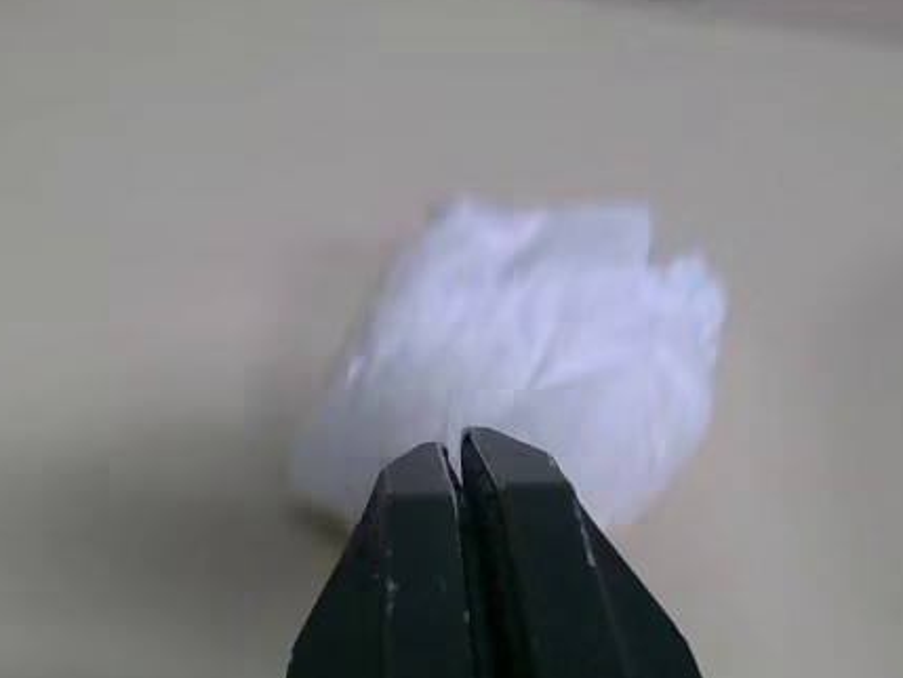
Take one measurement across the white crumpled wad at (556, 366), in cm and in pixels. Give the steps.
Real size ≈ 5.6 cm
Edges: (341, 358), (713, 373)
Apparent size = sqrt((713 - 341)^2 + (373 - 358)^2) = 372 px
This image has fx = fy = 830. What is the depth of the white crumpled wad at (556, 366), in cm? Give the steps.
Depth = focal length * real size / apparent size = 830 * 5.6 / 372 = 12.5 cm
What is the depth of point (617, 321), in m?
0.123
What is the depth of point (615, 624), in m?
0.063
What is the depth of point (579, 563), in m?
0.067
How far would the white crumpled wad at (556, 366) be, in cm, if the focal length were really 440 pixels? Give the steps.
Depth = focal length * real size / apparent size = 440 * 5.6 / 372 = 6.6 cm
